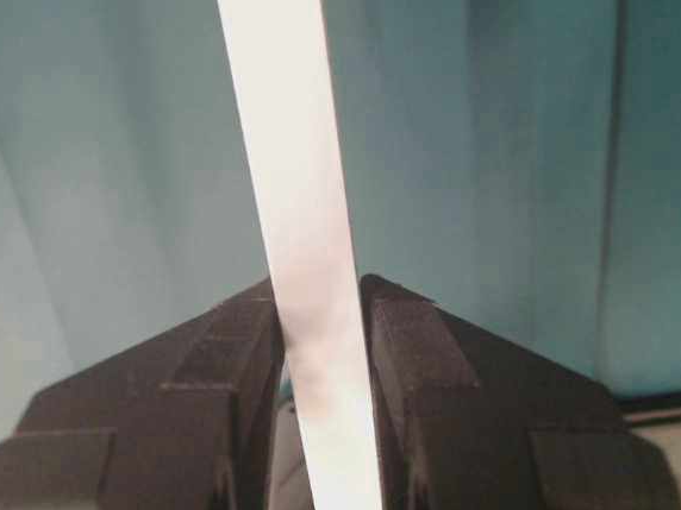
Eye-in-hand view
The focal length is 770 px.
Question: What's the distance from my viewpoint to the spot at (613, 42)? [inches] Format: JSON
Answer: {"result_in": 14.9}

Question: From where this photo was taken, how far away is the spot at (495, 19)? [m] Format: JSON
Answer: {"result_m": 0.382}

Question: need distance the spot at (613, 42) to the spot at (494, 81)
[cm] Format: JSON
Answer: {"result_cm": 5.9}

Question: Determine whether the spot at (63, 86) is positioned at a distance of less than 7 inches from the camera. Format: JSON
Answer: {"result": false}

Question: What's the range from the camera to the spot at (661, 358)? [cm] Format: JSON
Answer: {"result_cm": 47.7}

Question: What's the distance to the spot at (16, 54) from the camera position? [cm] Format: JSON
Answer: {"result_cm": 38.4}

